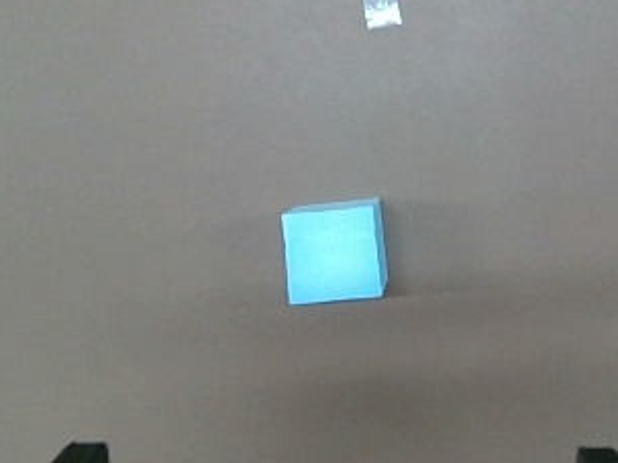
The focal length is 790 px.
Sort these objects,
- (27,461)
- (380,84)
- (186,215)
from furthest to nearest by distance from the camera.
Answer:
(27,461) > (186,215) > (380,84)

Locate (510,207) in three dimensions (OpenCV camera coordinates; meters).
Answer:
(0.145, -0.018, 0.556)

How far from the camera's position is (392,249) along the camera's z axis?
575mm

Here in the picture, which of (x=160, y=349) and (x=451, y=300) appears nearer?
(x=451, y=300)

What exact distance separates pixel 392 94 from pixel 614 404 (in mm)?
277

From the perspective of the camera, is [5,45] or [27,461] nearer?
[5,45]

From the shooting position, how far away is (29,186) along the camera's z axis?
0.611 metres

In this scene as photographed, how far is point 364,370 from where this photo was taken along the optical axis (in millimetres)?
593

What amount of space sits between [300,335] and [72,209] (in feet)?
0.635

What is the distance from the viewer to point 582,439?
0.574m

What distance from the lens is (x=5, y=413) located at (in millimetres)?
643

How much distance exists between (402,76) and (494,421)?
0.261m

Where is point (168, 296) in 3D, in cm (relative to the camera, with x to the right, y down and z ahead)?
(-10.2, 4.7, 60.8)

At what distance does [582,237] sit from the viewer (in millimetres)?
551

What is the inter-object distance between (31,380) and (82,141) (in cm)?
18.7

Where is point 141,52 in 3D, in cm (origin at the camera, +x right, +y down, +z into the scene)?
(-12.0, -13.1, 58.1)

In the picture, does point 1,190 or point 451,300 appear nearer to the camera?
point 451,300

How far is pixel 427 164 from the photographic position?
56.1cm

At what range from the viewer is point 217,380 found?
0.612 metres

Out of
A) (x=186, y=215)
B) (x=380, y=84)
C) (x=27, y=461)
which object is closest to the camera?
(x=380, y=84)

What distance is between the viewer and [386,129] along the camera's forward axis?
561mm

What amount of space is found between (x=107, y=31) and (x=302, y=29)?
0.144 metres

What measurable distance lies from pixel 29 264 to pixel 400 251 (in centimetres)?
27.9
